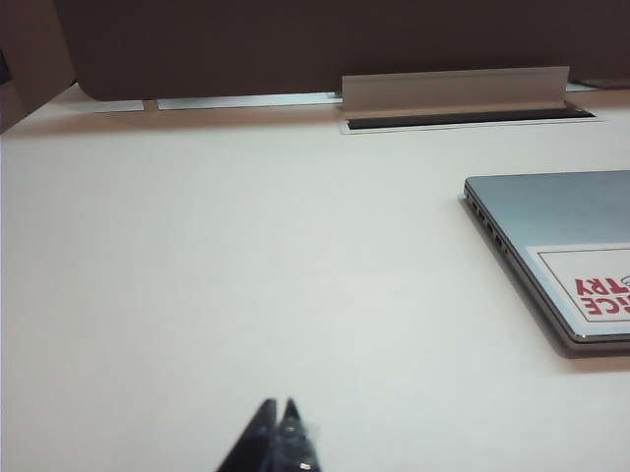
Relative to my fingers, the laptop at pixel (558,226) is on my right.
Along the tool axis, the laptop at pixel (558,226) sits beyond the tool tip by 0.273 meters.
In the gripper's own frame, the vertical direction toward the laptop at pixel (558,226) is down.
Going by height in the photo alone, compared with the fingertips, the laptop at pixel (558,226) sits higher.
